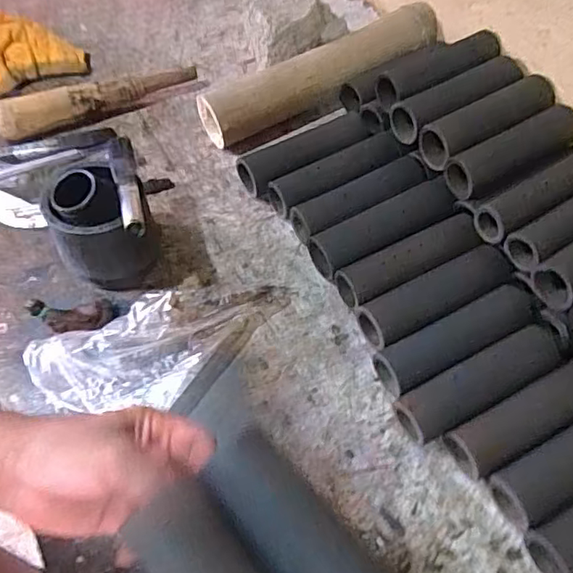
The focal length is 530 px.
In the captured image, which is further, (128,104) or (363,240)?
(128,104)

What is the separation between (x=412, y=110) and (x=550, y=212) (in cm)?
21.6

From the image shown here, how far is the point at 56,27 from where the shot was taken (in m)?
0.941

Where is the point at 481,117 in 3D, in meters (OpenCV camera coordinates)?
(0.244, -0.211, 0.665)

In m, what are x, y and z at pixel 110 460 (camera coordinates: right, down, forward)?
(-0.100, 0.100, 0.304)

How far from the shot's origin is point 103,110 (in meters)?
0.786

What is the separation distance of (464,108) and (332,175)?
183mm

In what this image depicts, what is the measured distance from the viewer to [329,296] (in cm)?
63.3

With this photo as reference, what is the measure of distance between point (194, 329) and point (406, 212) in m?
0.292

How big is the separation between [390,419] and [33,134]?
599 mm

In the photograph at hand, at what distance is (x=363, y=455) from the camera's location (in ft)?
1.725

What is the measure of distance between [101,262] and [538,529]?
1.686 ft

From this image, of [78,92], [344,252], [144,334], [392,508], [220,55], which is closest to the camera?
[392,508]

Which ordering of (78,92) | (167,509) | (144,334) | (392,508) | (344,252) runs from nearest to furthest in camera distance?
(167,509) → (392,508) → (144,334) → (344,252) → (78,92)

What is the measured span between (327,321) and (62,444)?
0.356 m

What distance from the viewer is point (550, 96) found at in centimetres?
68.3

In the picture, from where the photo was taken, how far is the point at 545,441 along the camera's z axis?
1.600 feet

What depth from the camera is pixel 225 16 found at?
3.141ft

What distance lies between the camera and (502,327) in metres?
0.561

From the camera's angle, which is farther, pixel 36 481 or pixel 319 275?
pixel 319 275

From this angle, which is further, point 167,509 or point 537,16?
point 537,16

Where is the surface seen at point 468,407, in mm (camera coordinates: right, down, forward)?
(181, 120, 509)

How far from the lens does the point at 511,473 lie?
47.2 centimetres
